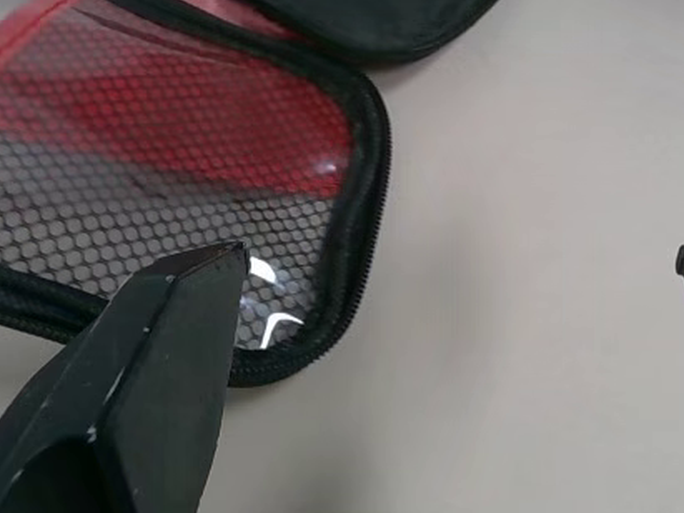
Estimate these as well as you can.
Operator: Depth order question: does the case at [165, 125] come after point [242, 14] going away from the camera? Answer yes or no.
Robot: no
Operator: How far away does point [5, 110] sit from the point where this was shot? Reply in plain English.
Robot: Depth: 17.2 centimetres.
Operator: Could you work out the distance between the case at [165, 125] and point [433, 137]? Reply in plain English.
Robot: Just about 8.3 centimetres.
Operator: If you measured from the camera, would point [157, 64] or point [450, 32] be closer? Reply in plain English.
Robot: It looks like point [157, 64] is nearer.
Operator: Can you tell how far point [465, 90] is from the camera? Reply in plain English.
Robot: Maybe 22.2 centimetres.
